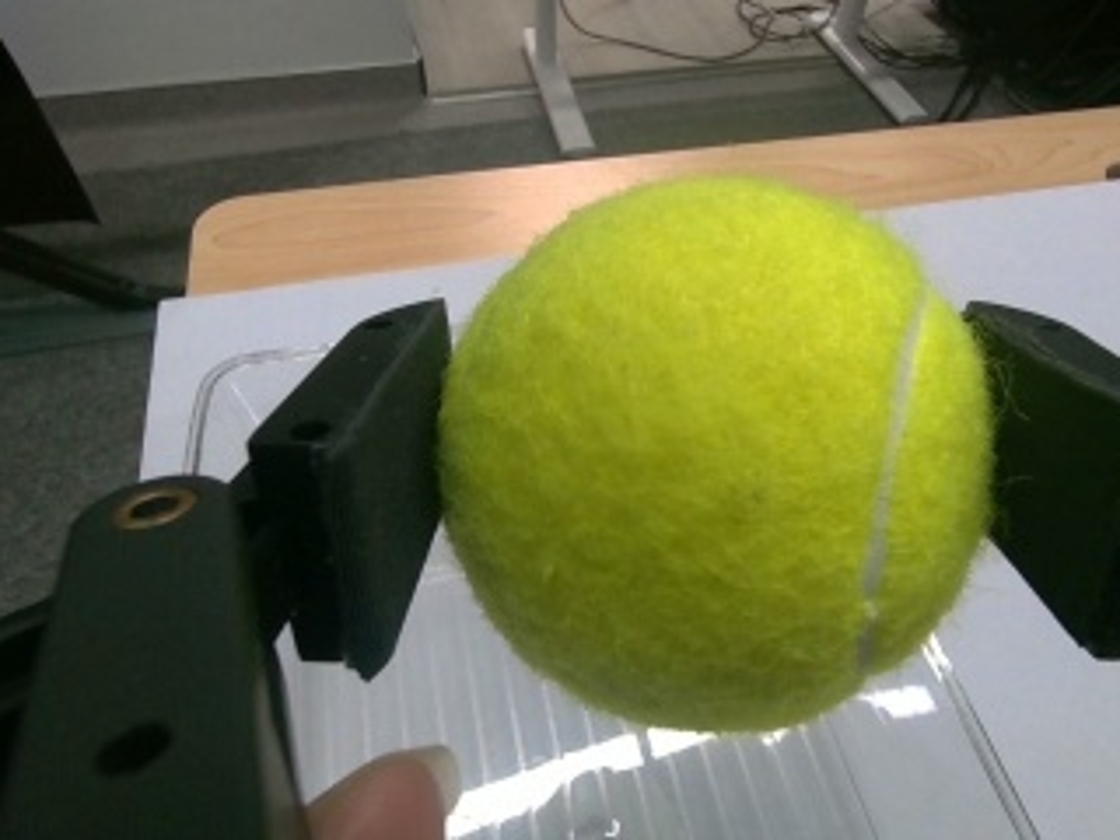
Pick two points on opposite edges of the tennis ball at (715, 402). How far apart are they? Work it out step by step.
True size ≈ 5.4 cm
Endpoints: (715, 180), (715, 729)
Apparent size = 729 - 180 = 549 px
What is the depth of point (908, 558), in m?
0.07
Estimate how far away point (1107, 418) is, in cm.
7.8
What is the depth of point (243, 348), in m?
0.31
